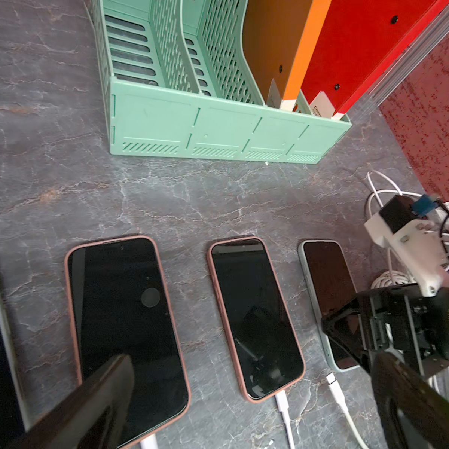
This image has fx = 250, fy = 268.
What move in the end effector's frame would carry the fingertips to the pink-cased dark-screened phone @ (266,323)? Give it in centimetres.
right by 1.5, down by 12.1, forward by 13.0
